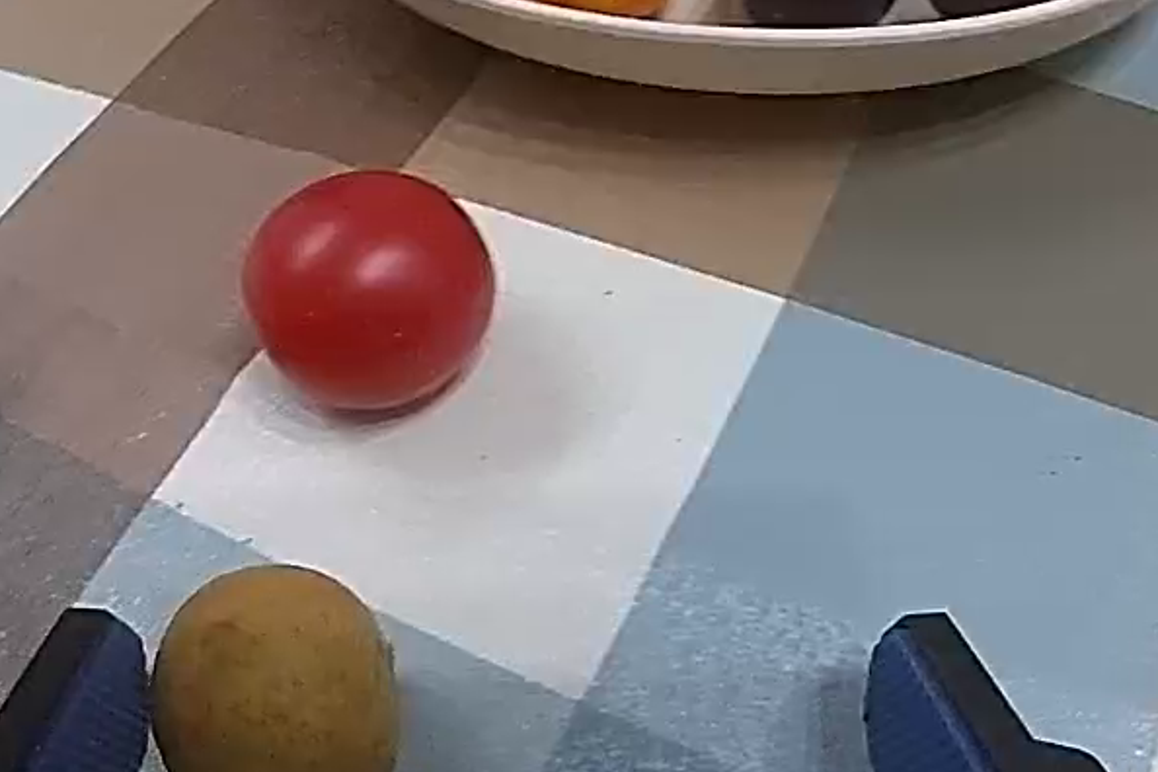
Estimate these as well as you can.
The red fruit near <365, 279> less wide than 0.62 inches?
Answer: nope
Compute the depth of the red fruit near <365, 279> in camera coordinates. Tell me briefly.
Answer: Somewhere near 6.2 inches.
